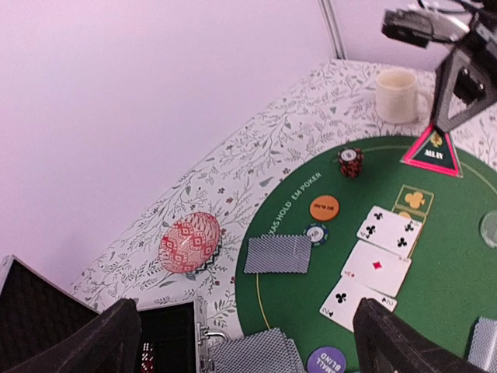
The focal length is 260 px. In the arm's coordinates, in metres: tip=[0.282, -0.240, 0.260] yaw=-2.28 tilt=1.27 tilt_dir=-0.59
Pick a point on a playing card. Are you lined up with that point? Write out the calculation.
Playing card: at (380, 270)
Going straight down, the gripper lands at: (321, 366)
Offset right in the image ≈ 0.097 m
Offset up in the image ≈ 0.111 m
Image right, in the arm's axes = (cos(yaw), sin(yaw)) = (cos(-2.28), sin(-2.28)) = (-0.651, -0.759)
Image up, in the arm's axes = (-sin(yaw), cos(yaw)) = (0.759, -0.651)
Move = offset right × image right + offset up × image up = 0.097 × (-0.651, -0.759) + 0.111 × (0.759, -0.651) = (0.021, -0.146) m
Target = tip + move = (0.282, -0.240) + (0.021, -0.146) = (0.303, -0.386) m
Length of the move = √(0.021² + (-0.146)²) = 0.148 m
Lined up (within 0.02 m)? 0.148 ≥ 0.02, so no
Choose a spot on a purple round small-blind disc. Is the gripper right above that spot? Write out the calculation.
Purple round small-blind disc: at (327, 359)
Going straight down, the gripper lands at: (321, 366)
Offset right in the image ≈ 0.008 m
Offset up in the image ≈ 0.009 m
Image right, in the arm's axes = (cos(yaw), sin(yaw)) = (cos(-2.28), sin(-2.28)) = (-0.651, -0.759)
Image up, in the arm's axes = (-sin(yaw), cos(yaw)) = (0.759, -0.651)
Move = offset right × image right + offset up × image up = 0.008 × (-0.651, -0.759) + 0.009 × (0.759, -0.651) = (0.002, -0.012) m
Target = tip + move = (0.282, -0.240) + (0.002, -0.012) = (0.284, -0.252) m
Length of the move = √(0.002² + (-0.012)²) = 0.012 m
Lined up (within 0.02 m)? 0.012 < 0.02, so yes
